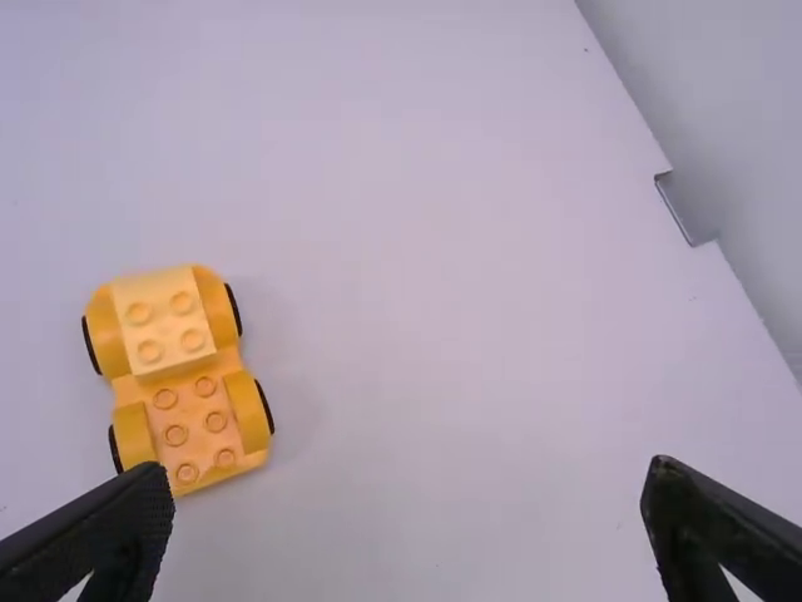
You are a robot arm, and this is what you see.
For the fingers to line up with the studded car, the hand should shift 3.7 inches to the left.
Only counting the approach direction, the studded car is forward of the fingertip plane by 3.9 inches.
